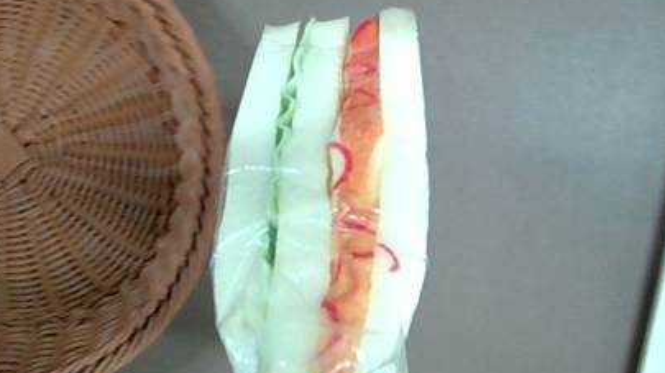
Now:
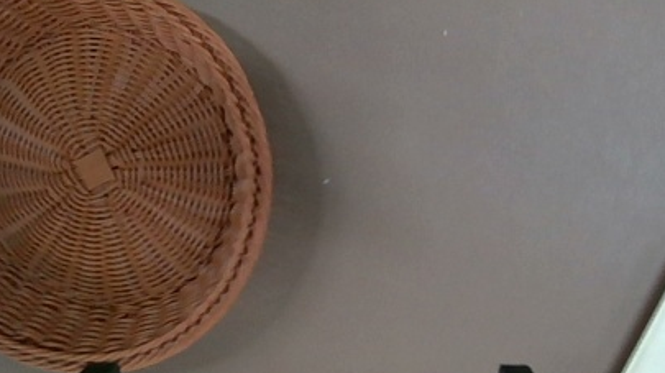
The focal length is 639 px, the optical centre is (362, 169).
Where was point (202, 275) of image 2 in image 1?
[162, 249]
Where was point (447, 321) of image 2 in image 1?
[461, 229]
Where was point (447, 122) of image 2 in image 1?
[404, 0]
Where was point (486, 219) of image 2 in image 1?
[476, 99]
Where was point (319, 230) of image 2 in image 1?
hidden
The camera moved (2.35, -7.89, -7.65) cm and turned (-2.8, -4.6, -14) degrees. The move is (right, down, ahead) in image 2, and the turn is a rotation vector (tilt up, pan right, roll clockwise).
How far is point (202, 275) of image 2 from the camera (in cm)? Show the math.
In image 1: (162, 249)
Lens distortion: small
Corrected for the turn = (162, 249) rotated by (2.8, 4.6, 14) degrees = (208, 173)
Disparity in y = 173 - 275 = -102 px
Pixels from centre = 173 - 169 = 4 px
Depth = (focal length * move down - pixels from centre * move ahead) / disparity = (639 * (-7.89) - 4 * (-7.65)) / (-102) = (-5041.71 - (-30.6)) / (-102) = -5011.11 / (-102) = 49.1 cm
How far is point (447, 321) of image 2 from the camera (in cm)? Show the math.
In image 1: (461, 229)
Lens distortion: small
Corrected for the turn = (461, 229) rotated by (2.8, 4.6, 14) degrees = (499, 227)
Disparity in y = 227 - 321 = -94 px
Pixels from centre = 227 - 169 = 58 px
Depth = (focal length * move down - pixels from centre * move ahead) / disparity = (639 * (-7.89) - 58 * (-7.65)) / (-94) = (-5041.71 - (-443.7)) / (-94) = -4598.01 / (-94) = 48.9 cm
